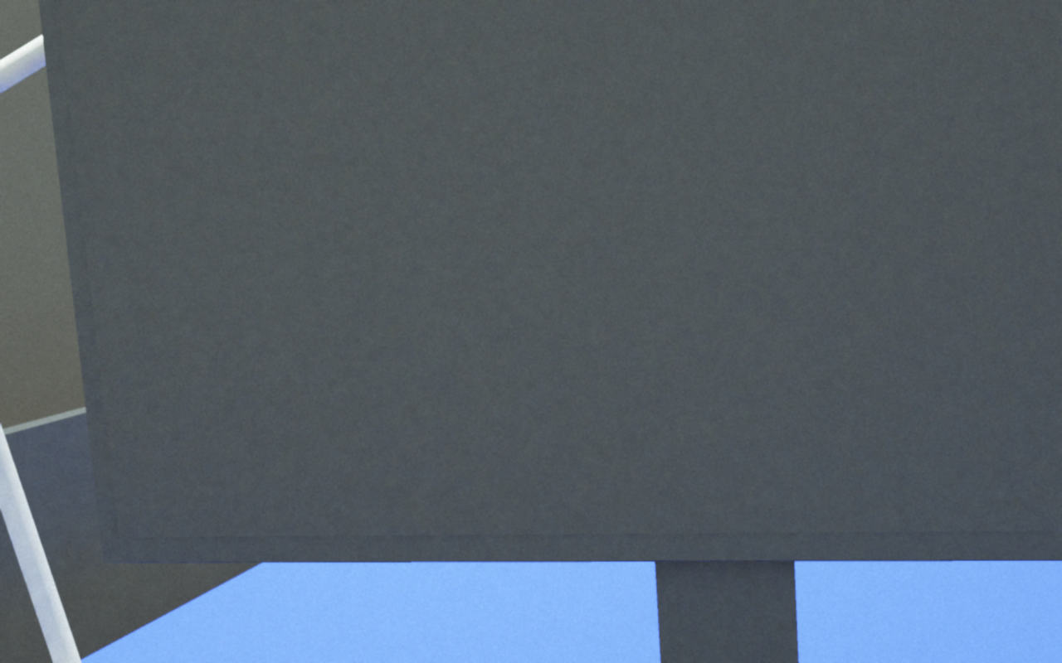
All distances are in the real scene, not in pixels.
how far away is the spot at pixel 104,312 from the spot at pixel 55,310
~2718 mm
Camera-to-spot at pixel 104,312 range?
~487 mm
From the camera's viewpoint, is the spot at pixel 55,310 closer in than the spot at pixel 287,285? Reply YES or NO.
NO
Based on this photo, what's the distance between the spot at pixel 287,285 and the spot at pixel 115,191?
~83 mm
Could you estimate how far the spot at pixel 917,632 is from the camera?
~690 mm
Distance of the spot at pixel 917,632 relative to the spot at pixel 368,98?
~465 mm
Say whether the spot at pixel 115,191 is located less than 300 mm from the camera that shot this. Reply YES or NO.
NO
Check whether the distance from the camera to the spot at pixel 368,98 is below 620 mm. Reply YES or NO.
YES
